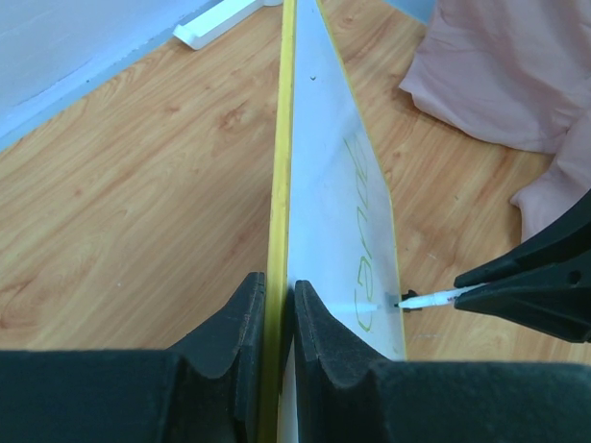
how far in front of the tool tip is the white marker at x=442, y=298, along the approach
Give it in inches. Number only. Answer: 3.1
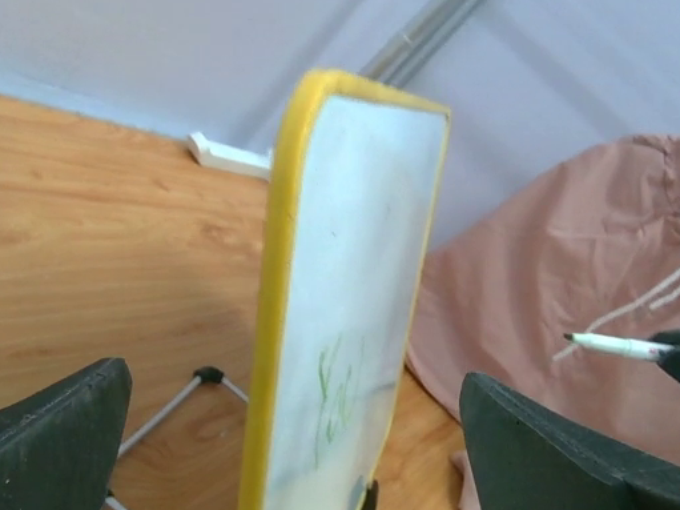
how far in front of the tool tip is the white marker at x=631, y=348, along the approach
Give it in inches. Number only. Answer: 3.7
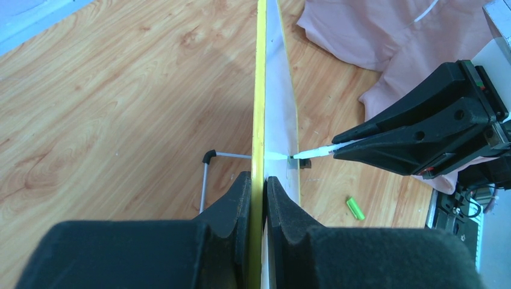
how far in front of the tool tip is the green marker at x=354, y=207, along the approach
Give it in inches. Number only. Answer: 4.9
